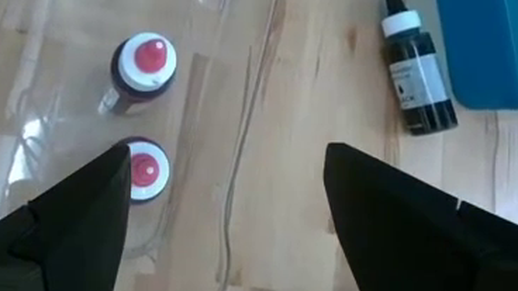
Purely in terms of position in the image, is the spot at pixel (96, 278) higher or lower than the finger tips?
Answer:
lower
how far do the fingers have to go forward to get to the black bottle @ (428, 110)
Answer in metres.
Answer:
0.219 m
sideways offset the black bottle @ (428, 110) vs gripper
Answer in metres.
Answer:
0.163 m right
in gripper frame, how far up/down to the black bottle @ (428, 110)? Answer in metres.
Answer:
0.077 m down
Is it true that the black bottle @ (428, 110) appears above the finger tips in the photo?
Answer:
yes
